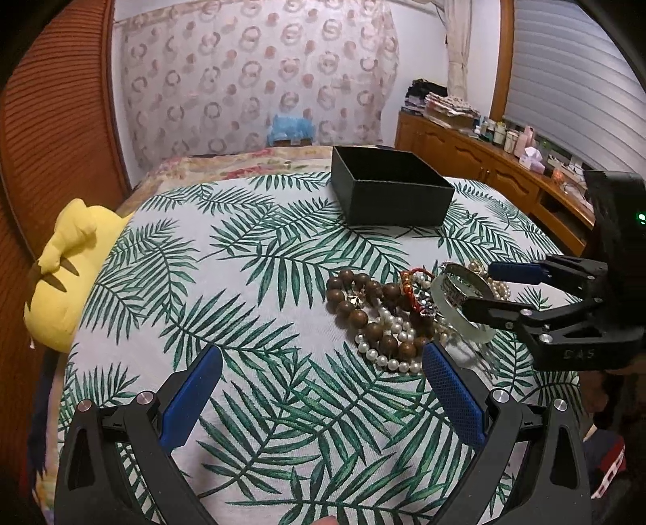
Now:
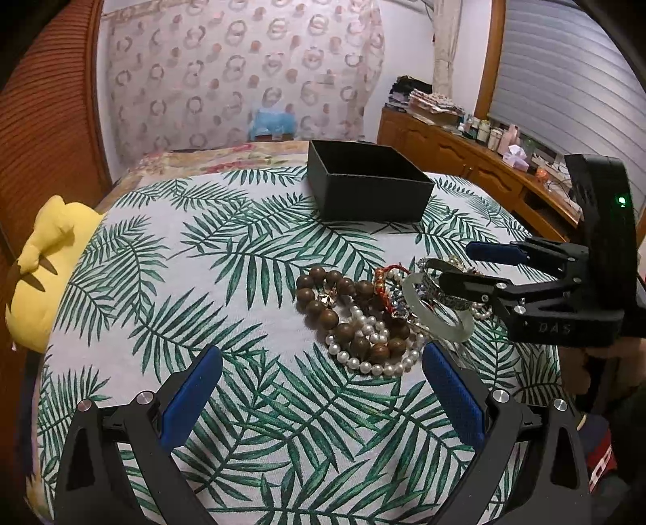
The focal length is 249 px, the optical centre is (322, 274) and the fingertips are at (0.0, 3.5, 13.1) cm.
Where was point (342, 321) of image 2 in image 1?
[371, 320]
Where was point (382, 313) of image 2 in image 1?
[408, 314]
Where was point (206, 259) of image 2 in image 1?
[237, 262]
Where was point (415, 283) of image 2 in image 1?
[440, 284]
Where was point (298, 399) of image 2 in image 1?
[329, 395]
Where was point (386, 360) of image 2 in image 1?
[413, 357]
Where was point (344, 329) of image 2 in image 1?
[373, 328]
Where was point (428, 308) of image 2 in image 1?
[454, 308]
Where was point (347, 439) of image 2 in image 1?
[374, 433]
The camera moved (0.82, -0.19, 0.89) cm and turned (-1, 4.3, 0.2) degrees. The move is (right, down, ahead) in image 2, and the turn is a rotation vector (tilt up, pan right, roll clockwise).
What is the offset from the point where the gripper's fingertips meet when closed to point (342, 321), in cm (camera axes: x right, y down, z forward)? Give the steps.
In image 1: (371, 320)
Lens distortion: small
With the camera's turn undone = (371, 320) rotated by (1, -4.3, -0.2) degrees = (352, 315)
Disparity in x = 352 − 342 = 10 px
Pixels from centre = 352 − 322 = 30 px
Depth = (focal length × move right − pixels from centre × move ahead) / disparity = (249 × 0.82 − 30 × 0.89) / 10 = (204.18 − 26.7) / 10 = 177.48 / 10 = 17.7 cm
Right of the camera = (x − centre x) × depth / focal length = (342 − 322) × 17.7 / 249 = 1.4 cm
Down from the camera = (y − centre y) × depth / focal length = (321 − 274) × 17.7 / 249 = 3.3 cm
From the fingertips = (right, down, depth) − fingertips = (1.4, 3.3, 17.7) − (0.0, 3.5, 13.1) = (1.4, -0.2, 4.6) cm
Between the fingers? no
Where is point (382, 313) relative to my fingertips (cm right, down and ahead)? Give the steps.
In image 1: (408, 314)
Lens distortion: small
With the camera's turn undone = (408, 314) rotated by (1, -4.3, -0.2) degrees = (388, 308)
Disparity in x = 388 − 382 = 6 px, too small to triangulate
Depth by eye ≈ 17.5 cm
Right of the camera = (x − centre x) × depth / focal length = (382 − 322) × 17.5 / 249 = 4.2 cm
Down from the camera = (y − centre y) × depth / focal length = (313 − 274) × 17.5 / 249 = 2.7 cm
From the fingertips = (right, down, depth) − fingertips = (4.2, 2.7, 17.5) − (0.0, 3.5, 13.1) = (4.2, -0.8, 4.4) cm
Between the fingers? no
